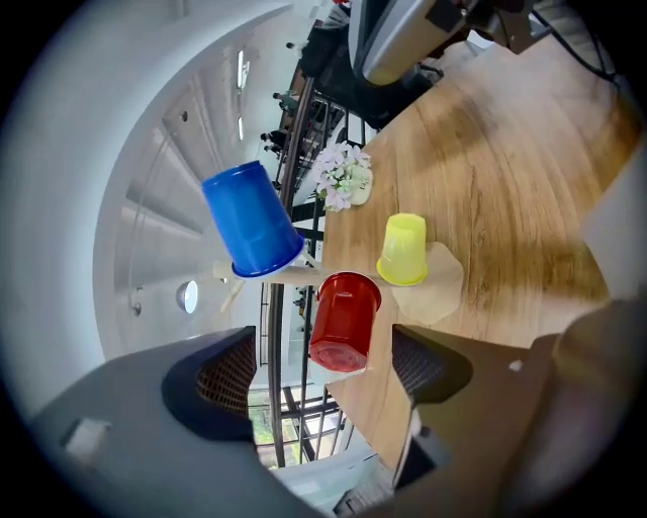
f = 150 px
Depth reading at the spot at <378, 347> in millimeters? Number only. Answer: 343
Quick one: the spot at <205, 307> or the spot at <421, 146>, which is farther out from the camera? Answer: spot at <205, 307>
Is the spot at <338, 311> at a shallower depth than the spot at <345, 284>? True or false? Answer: True
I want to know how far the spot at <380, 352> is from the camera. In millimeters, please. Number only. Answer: 334
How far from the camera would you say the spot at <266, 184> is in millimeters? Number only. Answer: 98
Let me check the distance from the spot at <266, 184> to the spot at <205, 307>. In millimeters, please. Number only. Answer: 6905
